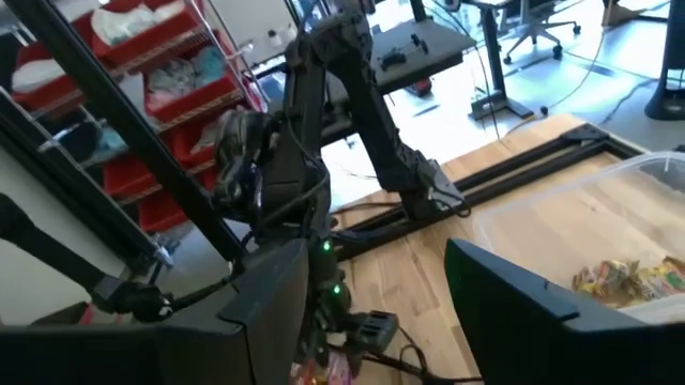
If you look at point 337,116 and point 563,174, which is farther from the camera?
point 337,116

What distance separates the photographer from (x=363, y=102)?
54.3cm

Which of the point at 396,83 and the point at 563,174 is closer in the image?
the point at 563,174

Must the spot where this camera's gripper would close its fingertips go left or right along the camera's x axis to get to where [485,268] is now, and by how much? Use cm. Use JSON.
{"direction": "right", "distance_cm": 2.2}

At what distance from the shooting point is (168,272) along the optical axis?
262.9 cm

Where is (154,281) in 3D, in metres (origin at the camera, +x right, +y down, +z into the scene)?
(-1.466, 0.665, 2.602)

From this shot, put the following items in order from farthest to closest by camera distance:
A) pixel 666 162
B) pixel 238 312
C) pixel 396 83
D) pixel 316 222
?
pixel 396 83
pixel 666 162
pixel 316 222
pixel 238 312

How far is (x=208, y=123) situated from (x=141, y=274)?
139.1 centimetres

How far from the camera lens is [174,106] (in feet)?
6.765

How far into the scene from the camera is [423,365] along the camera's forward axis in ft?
1.531

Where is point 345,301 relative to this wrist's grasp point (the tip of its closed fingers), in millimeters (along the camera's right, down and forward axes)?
(-16, 118, 332)

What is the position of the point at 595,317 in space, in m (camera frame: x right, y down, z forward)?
(0.043, 0.022, 0.061)

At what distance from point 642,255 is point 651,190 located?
0.454 ft

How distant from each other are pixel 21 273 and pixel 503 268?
116.25 inches

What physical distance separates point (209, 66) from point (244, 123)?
191.2 centimetres

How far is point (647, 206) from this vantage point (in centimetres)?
53.2

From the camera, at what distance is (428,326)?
1.709ft

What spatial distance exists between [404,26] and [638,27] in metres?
2.470

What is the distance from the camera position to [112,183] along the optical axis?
7.709 ft

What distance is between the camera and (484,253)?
9.3 cm

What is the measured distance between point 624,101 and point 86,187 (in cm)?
352.5

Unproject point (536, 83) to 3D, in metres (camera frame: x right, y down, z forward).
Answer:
(1.420, -0.831, 2.621)

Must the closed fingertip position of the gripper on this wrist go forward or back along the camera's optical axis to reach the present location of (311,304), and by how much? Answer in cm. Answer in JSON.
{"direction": "forward", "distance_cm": 29.6}

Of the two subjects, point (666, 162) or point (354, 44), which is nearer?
point (354, 44)

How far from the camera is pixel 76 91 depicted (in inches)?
79.24

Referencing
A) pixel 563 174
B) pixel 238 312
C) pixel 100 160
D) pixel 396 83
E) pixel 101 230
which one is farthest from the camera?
pixel 101 230

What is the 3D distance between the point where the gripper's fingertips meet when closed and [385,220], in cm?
63.3
